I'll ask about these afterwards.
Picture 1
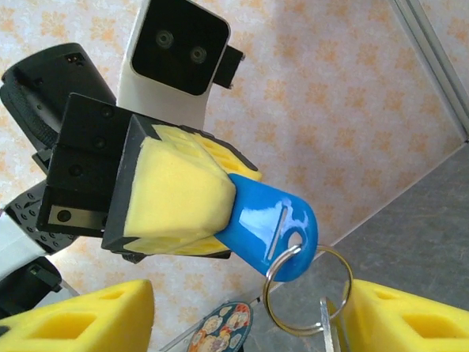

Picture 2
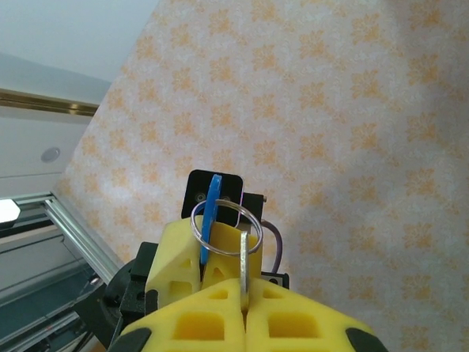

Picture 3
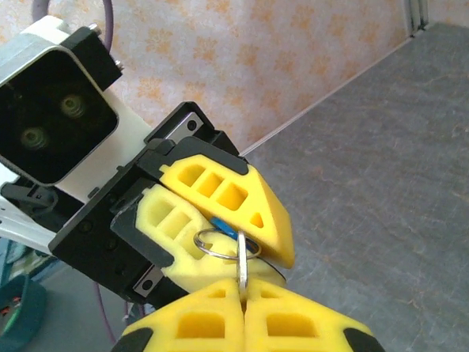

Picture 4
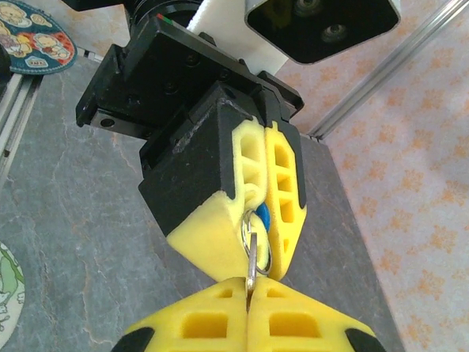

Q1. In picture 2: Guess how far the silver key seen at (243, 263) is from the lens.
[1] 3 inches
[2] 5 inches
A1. 1

